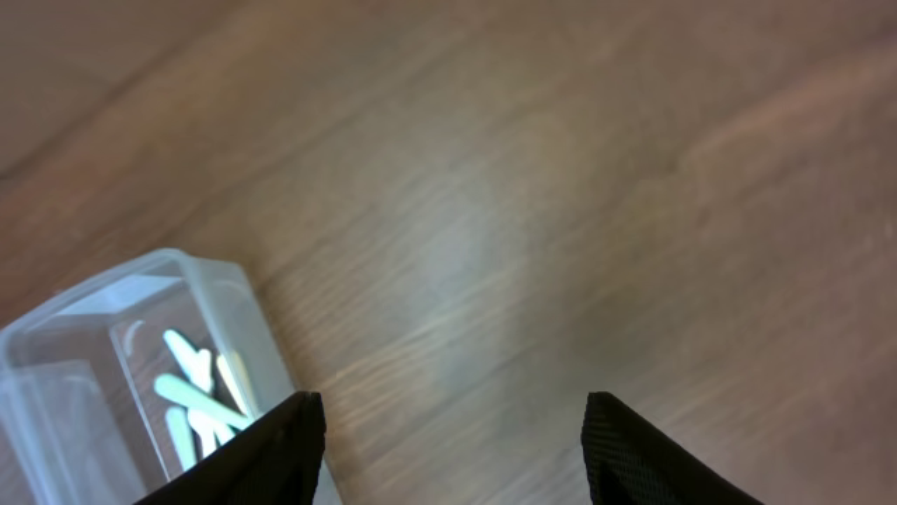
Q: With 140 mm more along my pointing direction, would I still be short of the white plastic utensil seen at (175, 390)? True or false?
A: True
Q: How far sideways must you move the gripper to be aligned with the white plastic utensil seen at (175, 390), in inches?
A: 10.4 to the left
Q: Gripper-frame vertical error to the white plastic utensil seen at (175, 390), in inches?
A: 9.3 down
